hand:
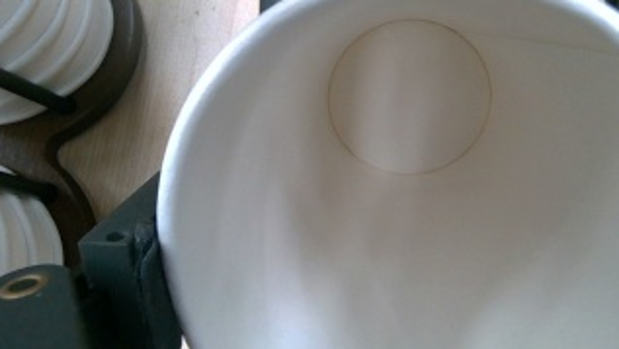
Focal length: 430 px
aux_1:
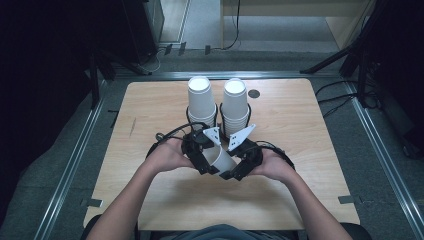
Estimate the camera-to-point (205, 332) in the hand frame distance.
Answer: About 2.6 in.
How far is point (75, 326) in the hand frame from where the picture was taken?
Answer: About 1.9 in.
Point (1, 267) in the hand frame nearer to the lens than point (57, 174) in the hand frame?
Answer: Yes.
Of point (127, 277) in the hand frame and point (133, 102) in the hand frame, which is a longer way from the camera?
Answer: Point (133, 102) in the hand frame.
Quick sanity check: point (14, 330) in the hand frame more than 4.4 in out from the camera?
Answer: No.
